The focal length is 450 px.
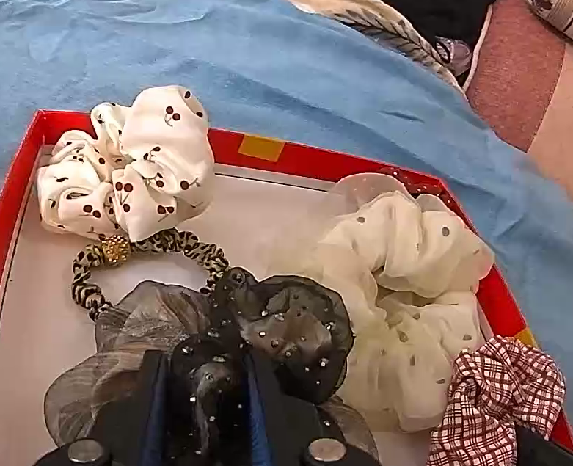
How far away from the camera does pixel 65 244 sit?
7.33 inches

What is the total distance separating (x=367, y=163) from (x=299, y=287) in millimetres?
159

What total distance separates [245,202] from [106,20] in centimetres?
27.2

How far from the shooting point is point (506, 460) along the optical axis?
14.6 cm

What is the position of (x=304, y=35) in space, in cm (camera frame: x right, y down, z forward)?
(2.5, -21.5, 46.2)

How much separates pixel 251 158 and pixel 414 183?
0.372ft

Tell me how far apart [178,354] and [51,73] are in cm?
28.1

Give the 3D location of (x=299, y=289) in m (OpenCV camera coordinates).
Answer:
(0.004, 0.018, 0.143)

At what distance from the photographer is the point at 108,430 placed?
78mm

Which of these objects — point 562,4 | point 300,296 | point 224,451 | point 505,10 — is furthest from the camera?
point 505,10

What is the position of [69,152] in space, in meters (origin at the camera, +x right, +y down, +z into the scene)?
(-0.099, -0.038, 0.189)

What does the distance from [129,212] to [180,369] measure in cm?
8.4

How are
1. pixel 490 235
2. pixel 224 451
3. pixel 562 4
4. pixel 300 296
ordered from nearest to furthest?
pixel 224 451 < pixel 300 296 < pixel 490 235 < pixel 562 4

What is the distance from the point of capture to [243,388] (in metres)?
0.10

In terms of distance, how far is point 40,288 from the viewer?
166 millimetres

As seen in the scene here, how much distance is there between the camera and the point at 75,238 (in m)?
0.19

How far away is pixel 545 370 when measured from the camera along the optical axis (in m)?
0.18

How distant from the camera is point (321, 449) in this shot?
7.7 centimetres

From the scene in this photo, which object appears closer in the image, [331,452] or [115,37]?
[331,452]

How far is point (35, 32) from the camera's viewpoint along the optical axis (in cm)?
32.6

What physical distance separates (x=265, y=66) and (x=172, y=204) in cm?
27.1

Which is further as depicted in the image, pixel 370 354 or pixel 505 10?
pixel 505 10

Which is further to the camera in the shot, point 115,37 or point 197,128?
point 115,37
